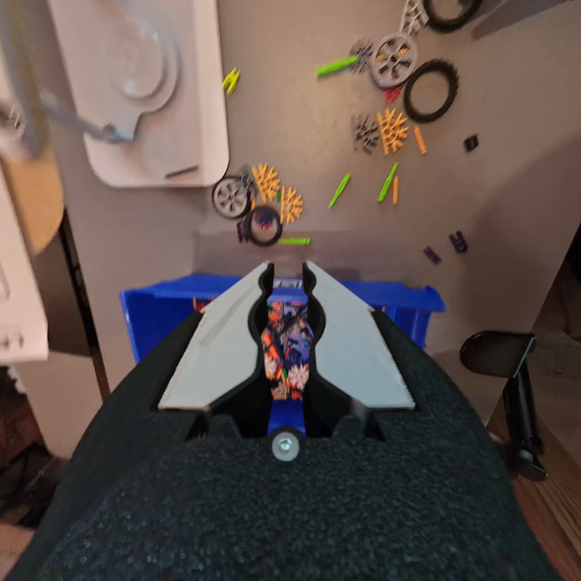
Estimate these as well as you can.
Question: Checking: how far is the surface at [335, 334] from my camera right now? Report lengths in centimeters. Roughly is fine.
Answer: Depth: 8 centimeters.

Question: Checking: how far is the surface at [487, 127] from my camera right now? Report lengths in centimeters. Roughly is fine.
Answer: Depth: 23 centimeters.

Question: Checking: how far is the surface at [92, 364] from my camera right now? Report lengths in centimeters. Roughly is fine.
Answer: Depth: 40 centimeters.

Question: Checking: how far is the surface at [557, 523] from my camera right now? Report lengths in centimeters. Roughly is fine.
Answer: Depth: 38 centimeters.

